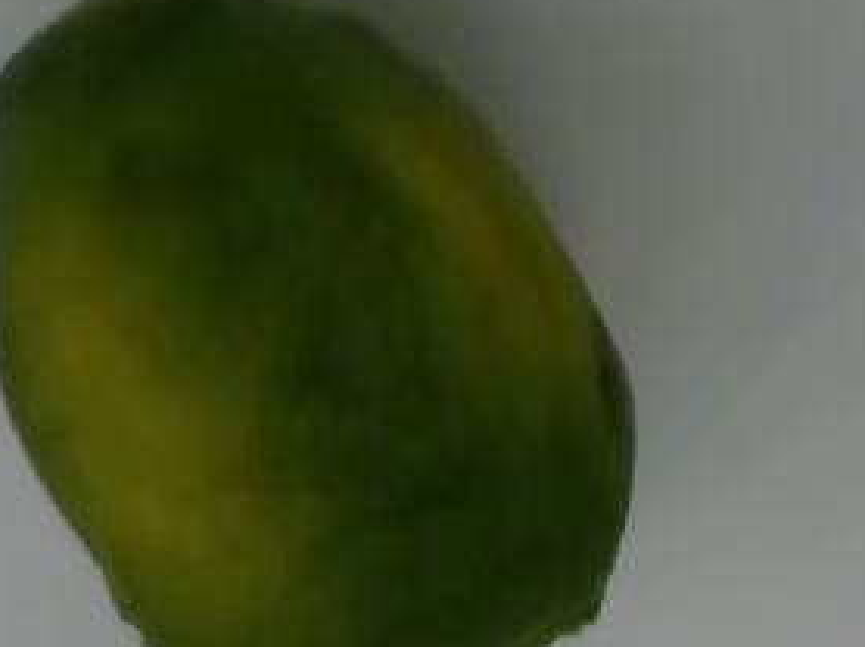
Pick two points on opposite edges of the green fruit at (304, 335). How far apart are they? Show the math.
True size ≈ 6.0 cm
Opposite edges: (51, 490), (526, 200)
Size in the image = √((526 - 51)² + (490 - 200)²) = 557 px
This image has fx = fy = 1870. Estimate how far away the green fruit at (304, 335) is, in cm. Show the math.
Depth = focal length · true size / size in the image = 1870 · 6.0 / 557 = 20.1 cm
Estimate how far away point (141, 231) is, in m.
0.19
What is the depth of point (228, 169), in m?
0.19
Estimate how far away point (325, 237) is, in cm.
19.1
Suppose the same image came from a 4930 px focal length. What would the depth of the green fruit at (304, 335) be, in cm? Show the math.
Depth = focal length · true size / size in the image = 4930 · 6.0 / 557 = 53.1 cm
